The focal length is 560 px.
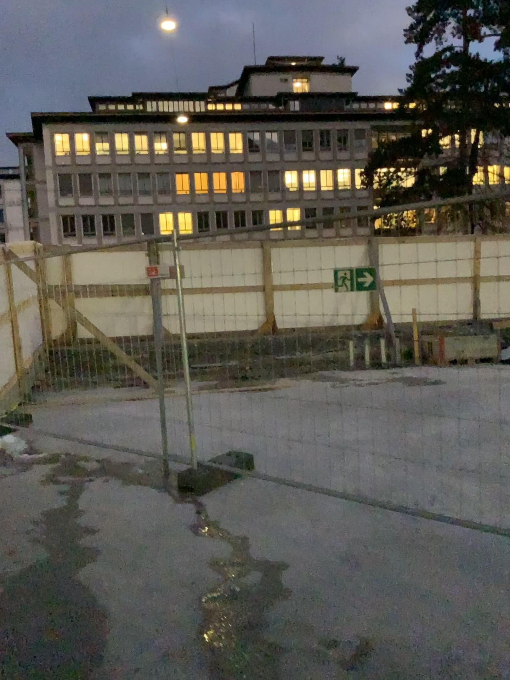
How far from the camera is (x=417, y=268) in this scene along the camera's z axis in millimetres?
3172

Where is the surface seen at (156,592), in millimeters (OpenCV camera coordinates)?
(-492, 1316, 2850)

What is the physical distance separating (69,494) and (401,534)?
244 cm

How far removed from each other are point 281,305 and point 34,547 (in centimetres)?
217

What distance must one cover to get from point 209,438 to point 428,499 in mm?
1727

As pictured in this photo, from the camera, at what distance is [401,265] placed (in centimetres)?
324

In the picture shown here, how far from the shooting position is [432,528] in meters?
3.43

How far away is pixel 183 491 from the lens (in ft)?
13.8

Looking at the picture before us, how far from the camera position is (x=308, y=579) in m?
2.91

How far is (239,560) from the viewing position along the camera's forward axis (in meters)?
3.15

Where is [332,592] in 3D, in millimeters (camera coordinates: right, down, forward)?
(386, 1284, 2781)

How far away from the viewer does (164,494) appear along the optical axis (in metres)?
4.18

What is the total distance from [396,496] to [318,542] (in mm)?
760

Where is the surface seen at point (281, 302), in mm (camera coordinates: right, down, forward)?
(189, -203, 3846)

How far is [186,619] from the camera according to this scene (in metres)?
2.61

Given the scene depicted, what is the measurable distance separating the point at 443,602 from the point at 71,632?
5.67 feet

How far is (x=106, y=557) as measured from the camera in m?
3.23
